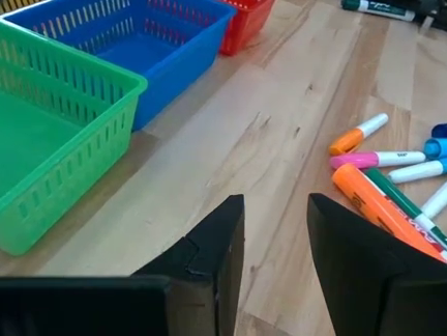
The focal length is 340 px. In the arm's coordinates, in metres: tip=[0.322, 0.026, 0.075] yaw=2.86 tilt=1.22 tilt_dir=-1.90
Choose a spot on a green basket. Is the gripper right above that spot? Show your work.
Green basket: at (10, 139)
Spot straight below the gripper: (244, 322)
Error right in the image ≈ -0.156 m
Error up in the image ≈ 0.097 m
Image right, in the arm's axes = (cos(yaw), sin(yaw)) = (cos(2.86), sin(2.86)) = (-0.961, 0.278)
Image up, in the arm's axes = (-sin(yaw), cos(yaw)) = (-0.278, -0.961)
Move = error right × image right + error up × image up = -0.156 × (-0.961, 0.278) + 0.097 × (-0.278, -0.961) = (0.123, -0.137) m
Target = tip + move = (0.322, 0.026) + (0.123, -0.137) = (0.445, -0.111) m
Length of the move = √(0.123² + (-0.137)²) = 0.184 m
Lined up (within 0.02 m)? 0.184 ≥ 0.02, so no
